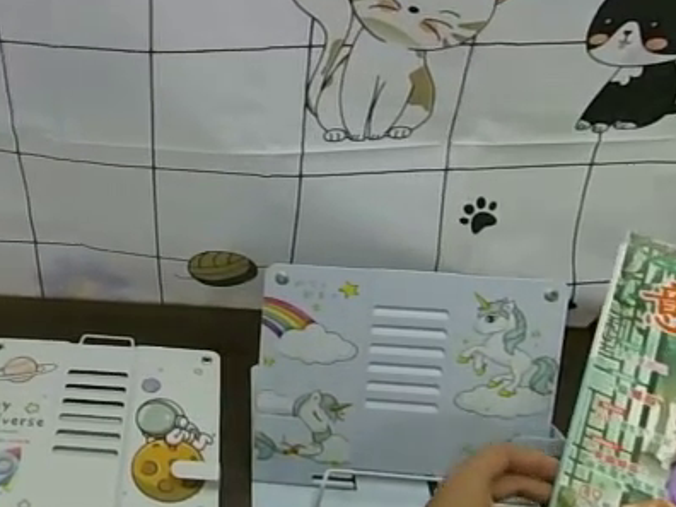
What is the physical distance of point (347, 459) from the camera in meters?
0.660

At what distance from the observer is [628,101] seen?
0.706 metres

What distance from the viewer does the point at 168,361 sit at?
0.721 metres

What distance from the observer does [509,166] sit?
71.6 centimetres

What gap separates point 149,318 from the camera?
778 millimetres

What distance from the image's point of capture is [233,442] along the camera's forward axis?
65.8cm

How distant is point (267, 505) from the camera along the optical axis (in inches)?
25.29

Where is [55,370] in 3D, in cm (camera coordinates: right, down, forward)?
(-24.1, 11.5, 69.6)

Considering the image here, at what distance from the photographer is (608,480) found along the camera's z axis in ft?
1.986

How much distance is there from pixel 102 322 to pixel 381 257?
26.4 cm

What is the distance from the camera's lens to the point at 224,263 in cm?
74.0

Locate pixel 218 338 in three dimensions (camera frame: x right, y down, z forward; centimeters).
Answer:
(-10.7, 8.5, 75.5)

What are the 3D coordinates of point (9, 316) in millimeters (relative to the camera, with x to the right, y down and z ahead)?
(-308, 72, 753)
